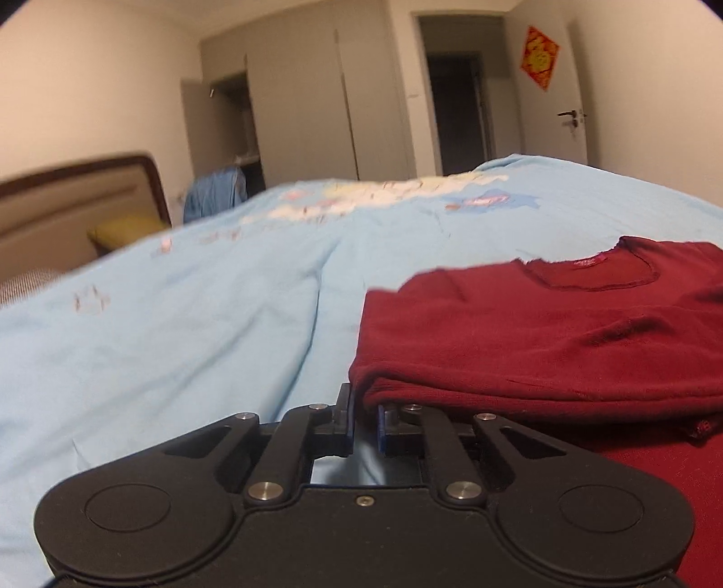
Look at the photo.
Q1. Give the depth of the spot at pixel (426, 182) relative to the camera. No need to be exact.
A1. The estimated depth of the spot at pixel (426, 182) from the camera is 52in.

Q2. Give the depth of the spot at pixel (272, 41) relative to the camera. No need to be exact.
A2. The estimated depth of the spot at pixel (272, 41) from the camera is 87in.

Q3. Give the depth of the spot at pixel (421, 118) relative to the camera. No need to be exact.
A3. The estimated depth of the spot at pixel (421, 118) from the camera is 97in.

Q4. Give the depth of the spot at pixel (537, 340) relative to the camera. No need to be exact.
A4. The estimated depth of the spot at pixel (537, 340) from the camera is 7in.

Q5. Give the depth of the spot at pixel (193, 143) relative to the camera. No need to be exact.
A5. The estimated depth of the spot at pixel (193, 143) from the camera is 93in.

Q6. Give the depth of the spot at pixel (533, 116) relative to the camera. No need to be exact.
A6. The estimated depth of the spot at pixel (533, 116) from the camera is 85in.

